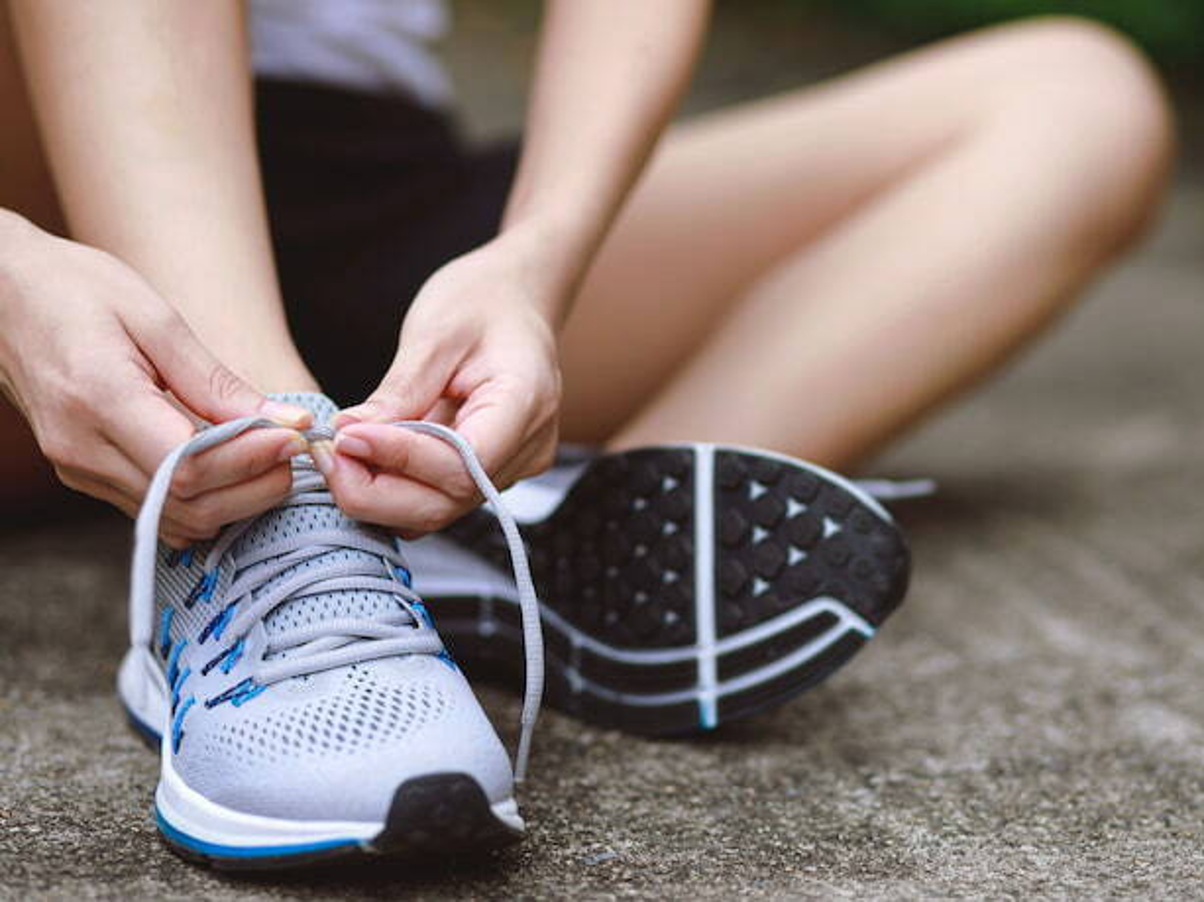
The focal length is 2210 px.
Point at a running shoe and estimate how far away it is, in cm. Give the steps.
Pixel: (676, 582)
Endpoints: (425, 598), (908, 566)
Size in the image = sqrt((908 - 425)^2 + (598 - 566)^2) = 484 px
True size: about 15.6 cm
Depth = focal length * true size / size in the image = 2210 * 15.6 / 484 = 71.2 cm
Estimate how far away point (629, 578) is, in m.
0.722
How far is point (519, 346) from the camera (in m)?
0.629
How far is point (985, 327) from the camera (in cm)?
85.4
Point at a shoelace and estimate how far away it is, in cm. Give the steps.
Pixel: (325, 580)
Endpoints: (136, 529), (541, 631)
Size in the image = sqrt((541 - 136)^2 + (631 - 529)^2) = 418 px
True size: about 11.6 cm
Depth = focal length * true size / size in the image = 2210 * 11.6 / 418 = 61.3 cm
